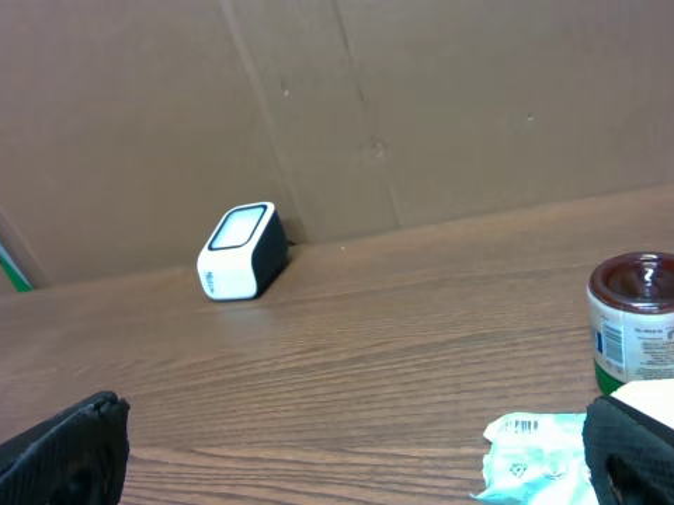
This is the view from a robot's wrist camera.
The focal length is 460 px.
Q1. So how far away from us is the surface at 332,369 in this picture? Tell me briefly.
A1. About 414 millimeters.

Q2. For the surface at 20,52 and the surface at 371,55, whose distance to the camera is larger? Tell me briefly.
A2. Looks like the surface at 20,52.

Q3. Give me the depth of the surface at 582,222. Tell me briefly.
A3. I'd say 504 millimeters.

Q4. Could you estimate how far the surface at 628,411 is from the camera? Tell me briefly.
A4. About 79 millimeters.

